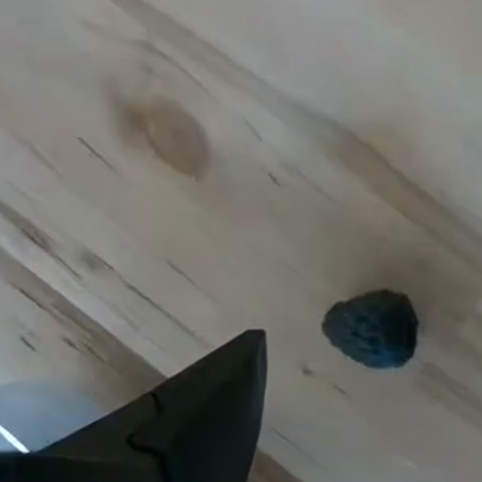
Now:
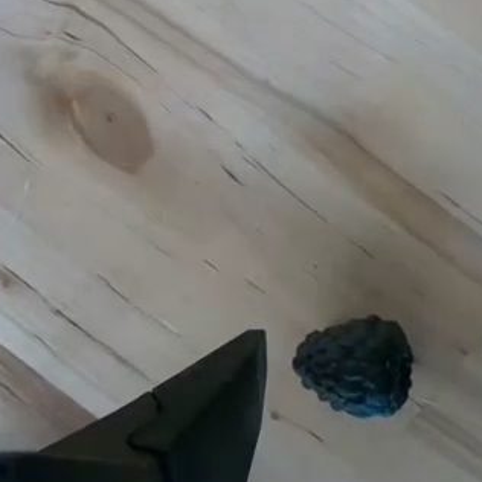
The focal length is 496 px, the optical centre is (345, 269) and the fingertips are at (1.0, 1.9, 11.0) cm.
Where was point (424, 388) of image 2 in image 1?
[427, 348]
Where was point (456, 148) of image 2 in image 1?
[451, 157]
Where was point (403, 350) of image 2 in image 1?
[410, 316]
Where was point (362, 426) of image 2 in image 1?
[377, 376]
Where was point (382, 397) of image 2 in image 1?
[393, 352]
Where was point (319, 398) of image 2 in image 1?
[343, 354]
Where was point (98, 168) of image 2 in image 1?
[165, 173]
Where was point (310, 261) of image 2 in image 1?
[335, 246]
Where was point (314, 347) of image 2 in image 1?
[339, 314]
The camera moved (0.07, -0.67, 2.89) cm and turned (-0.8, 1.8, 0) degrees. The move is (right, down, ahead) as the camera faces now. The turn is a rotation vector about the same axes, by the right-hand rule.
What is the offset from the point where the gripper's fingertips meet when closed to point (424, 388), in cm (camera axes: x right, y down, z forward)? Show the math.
In image 1: (427, 348)
Lens distortion: small
With the camera's turn undone = (427, 348) rotated by (0.8, -1.8, 0) degrees = (411, 341)
Disparity in y = 341 - 388 = -47 px
Pixels from centre = 341 - 269 = 72 px
Depth = (focal length * move down - pixels from centre * move ahead) / disparity = (496 * (-0.67) - 72 * 2.89) / (-47) = (-332.32 - 208.08) / (-47) = -540.4 / (-47) = 11.5 cm
Right of the camera = (x - centre x) * depth / focal length = (424 - 345) * 11.5 / 496 = 1.8 cm
Down from the camera = (y - centre y) * depth / focal length = (388 - 269) * 11.5 / 496 = 2.8 cm
From the fingertips = (right, down, depth) - fingertips = (1.8, 2.8, 11.5) - (1.0, 1.9, 11.0) = (0.8, 0.9, 0.5) cm
Between the fingers? maybe
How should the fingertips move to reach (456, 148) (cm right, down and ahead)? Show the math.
In image 1: (451, 157)
Lens distortion: small
With the camera's turn undone = (451, 157) rotated by (0.8, -1.8, 0) degrees = (435, 150)
Disparity in x = 435 - 456 = -21 px
Pixels from centre = 435 - 345 = 90 px
Depth = (focal length * move right - pixels from centre * move ahead) / disparity = (496 * 0.07 - 90 * 2.89) / (-21) = (34.72 - 260.1) / (-21) = -225.38 / (-21) = 10.7 cm
Right of the camera = (x - centre x) * depth / focal length = (456 - 345) * 10.7 / 496 = 2.4 cm
Down from the camera = (y - centre y) * depth / focal length = (148 - 269) * 10.7 / 496 = -2.6 cm
From the fingertips = (right, down, depth) - fingertips = (2.4, -2.6, 10.7) - (1.0, 1.9, 11.0) = (1.4, -4.5, -0.3) cm
Between the fingers? no
